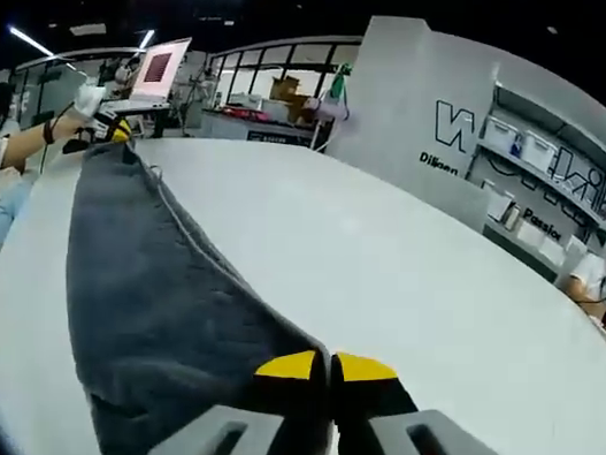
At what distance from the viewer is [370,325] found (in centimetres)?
22.8

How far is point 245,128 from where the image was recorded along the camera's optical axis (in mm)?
2264

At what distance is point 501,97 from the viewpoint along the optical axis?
1343 millimetres

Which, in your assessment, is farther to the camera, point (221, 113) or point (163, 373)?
point (221, 113)

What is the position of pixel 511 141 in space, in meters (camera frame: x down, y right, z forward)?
(-0.709, 1.588, 1.272)

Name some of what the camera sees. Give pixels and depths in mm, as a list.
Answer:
- towel (153, 297): 175 mm
- white partition wall (440, 148): 2148 mm
- table (416, 286): 317 mm

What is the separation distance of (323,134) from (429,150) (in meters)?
1.277

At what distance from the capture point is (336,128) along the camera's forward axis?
2855mm

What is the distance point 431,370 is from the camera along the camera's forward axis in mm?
182

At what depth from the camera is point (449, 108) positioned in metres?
1.987

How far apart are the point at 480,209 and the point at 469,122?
1343 millimetres

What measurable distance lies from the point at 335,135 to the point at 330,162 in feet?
6.725

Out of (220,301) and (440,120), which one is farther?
(440,120)

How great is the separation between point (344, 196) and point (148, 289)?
1.689 feet

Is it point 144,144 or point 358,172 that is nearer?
point 144,144

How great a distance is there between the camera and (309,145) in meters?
2.831

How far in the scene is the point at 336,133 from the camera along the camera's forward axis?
112.97 inches

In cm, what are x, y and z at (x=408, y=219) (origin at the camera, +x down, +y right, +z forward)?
(-2.3, 28.0, 60.0)
